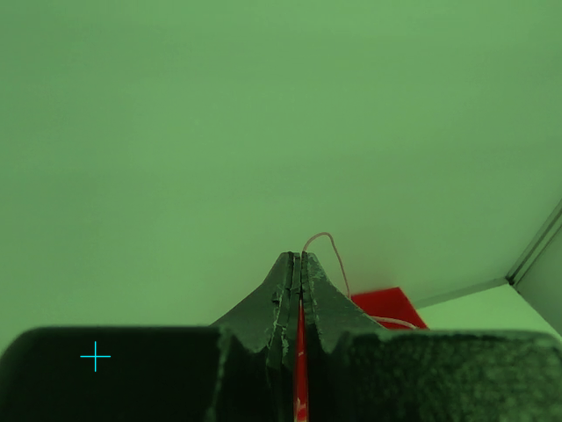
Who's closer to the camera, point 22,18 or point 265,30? point 22,18
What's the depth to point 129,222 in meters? 0.491 m
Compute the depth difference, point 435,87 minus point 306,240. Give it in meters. -0.100 m
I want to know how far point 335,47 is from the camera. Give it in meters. 0.439 m
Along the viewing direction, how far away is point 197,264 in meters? 0.572 m
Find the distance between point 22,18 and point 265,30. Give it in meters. 0.215 m
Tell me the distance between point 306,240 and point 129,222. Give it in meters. 0.267 m
